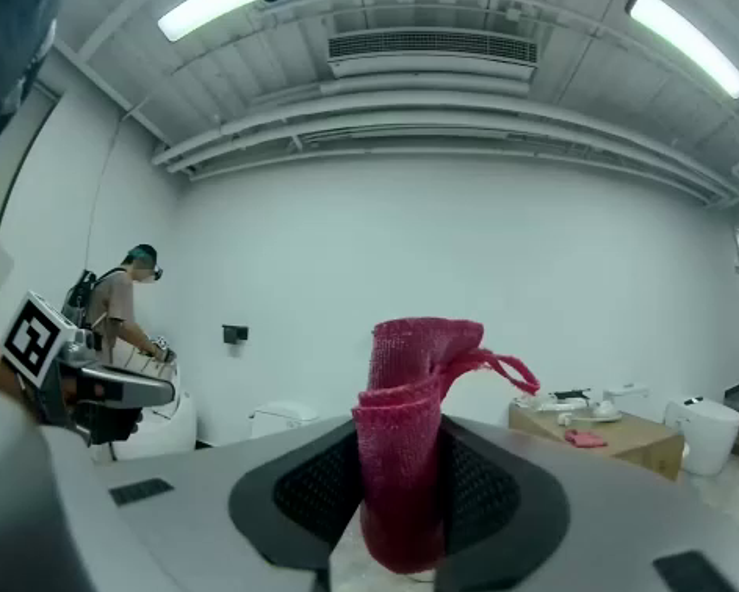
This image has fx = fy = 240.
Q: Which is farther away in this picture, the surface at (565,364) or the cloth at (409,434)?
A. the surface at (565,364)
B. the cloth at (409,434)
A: A. the surface at (565,364)
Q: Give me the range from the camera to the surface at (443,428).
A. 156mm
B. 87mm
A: B. 87mm
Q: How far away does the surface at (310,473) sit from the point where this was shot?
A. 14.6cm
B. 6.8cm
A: B. 6.8cm
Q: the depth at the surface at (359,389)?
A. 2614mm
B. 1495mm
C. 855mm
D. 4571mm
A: B. 1495mm
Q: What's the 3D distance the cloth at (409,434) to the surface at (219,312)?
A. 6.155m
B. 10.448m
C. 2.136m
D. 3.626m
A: C. 2.136m
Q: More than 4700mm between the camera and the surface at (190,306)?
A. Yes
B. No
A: B. No
